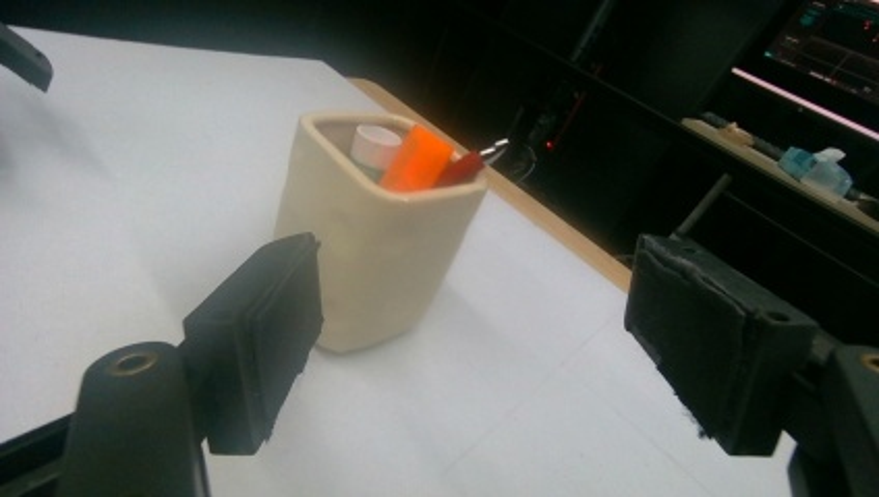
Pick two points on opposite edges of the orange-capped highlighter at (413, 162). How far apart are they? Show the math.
Actual size: about 2.3 cm
Edges: (398, 153), (437, 176)
Size in the image = sqrt((437 - 398)^2 + (176 - 153)^2) = 45 px
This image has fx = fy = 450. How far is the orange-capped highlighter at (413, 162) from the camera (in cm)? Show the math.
Depth = focal length * actual size / size in the image = 450 * 2.3 / 45 = 23.0 cm
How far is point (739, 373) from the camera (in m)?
0.07
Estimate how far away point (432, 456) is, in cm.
22.1
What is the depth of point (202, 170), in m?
0.34
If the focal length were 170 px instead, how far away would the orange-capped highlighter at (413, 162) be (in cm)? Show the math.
Depth = focal length * actual size / size in the image = 170 * 2.3 / 45 = 8.7 cm
